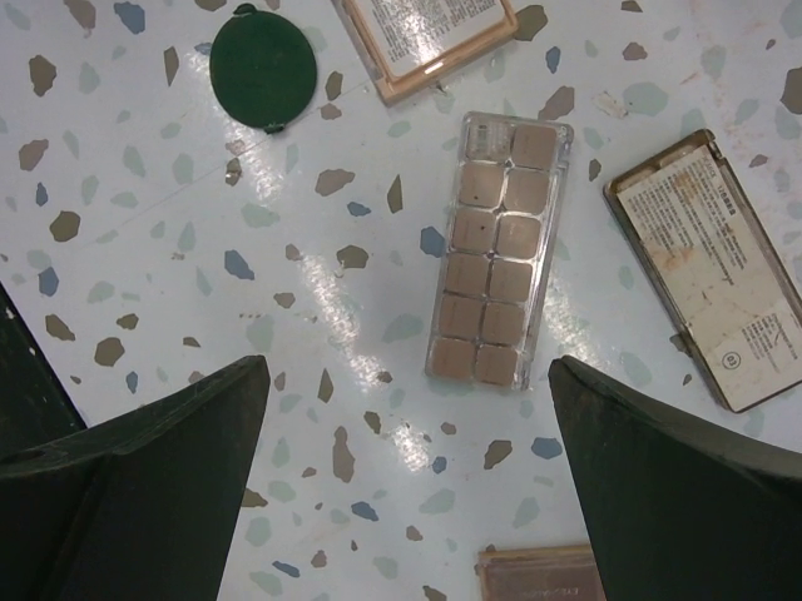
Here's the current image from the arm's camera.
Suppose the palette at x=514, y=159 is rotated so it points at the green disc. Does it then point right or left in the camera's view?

Left.

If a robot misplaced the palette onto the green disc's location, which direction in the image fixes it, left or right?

Right.

